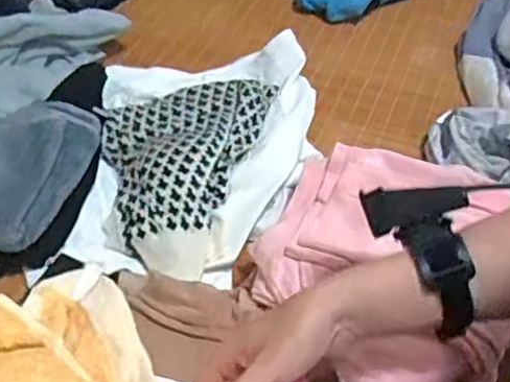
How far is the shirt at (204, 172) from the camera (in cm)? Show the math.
Opposite edges: (226, 64), (226, 287)
Real size ≈ 26.3 cm
Size in the image = 287 - 64 = 223 px
Focal length ≈ 640 px
Distance from the camera = focal length * real size / size in the image = 640 * 26.3 / 223 = 75.5 cm
